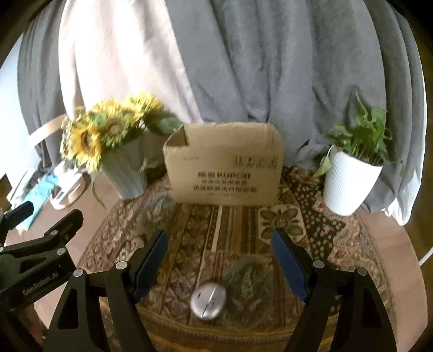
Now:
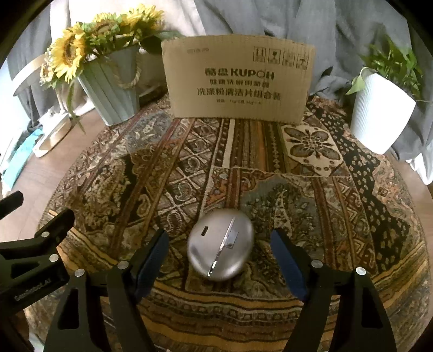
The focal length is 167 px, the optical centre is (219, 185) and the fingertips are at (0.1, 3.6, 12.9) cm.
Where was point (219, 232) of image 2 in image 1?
[207, 295]
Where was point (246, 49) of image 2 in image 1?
[228, 158]
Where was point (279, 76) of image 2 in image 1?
[254, 176]
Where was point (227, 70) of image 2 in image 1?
[214, 173]
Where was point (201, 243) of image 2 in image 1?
[197, 301]
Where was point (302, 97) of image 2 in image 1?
[273, 187]
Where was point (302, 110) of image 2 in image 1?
[275, 194]
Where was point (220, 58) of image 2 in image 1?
[208, 164]
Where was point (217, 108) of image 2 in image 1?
[208, 198]
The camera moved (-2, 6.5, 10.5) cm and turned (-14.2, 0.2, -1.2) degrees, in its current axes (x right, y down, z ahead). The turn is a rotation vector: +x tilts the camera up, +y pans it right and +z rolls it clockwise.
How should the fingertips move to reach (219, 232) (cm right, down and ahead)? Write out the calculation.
Match in image 1: (207, 295)
Lens distortion: too large to triangulate
Depth by eye ≈ 11.5 cm
Right of the camera = (x − centre x) × depth / focal length = (219 − 219) × 11.5 / 167 = 0.0 cm
Down from the camera = (y − centre y) × depth / focal length = (232 − 185) × 11.5 / 167 = 3.2 cm
From the fingertips = (right, down, depth) − fingertips = (0.0, 3.2, 11.5) − (0.1, 3.6, 12.9) = (-0.1, -0.4, -1.4) cm
Would closing now pinch that exact spot? yes
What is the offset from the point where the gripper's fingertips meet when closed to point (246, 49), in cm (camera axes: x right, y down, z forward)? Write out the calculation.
Match in image 1: (228, 158)
Lens distortion: too large to triangulate
Depth by eye ≈ 16.8 cm
Right of the camera ≈ 3.8 cm
Down from the camera ≈ -18.3 cm
From the fingertips = (right, down, depth) − fingertips = (3.8, -18.3, 16.8) − (0.1, 3.6, 12.9) = (3.7, -21.9, 3.9) cm
Would closing now pinch that exact spot? no
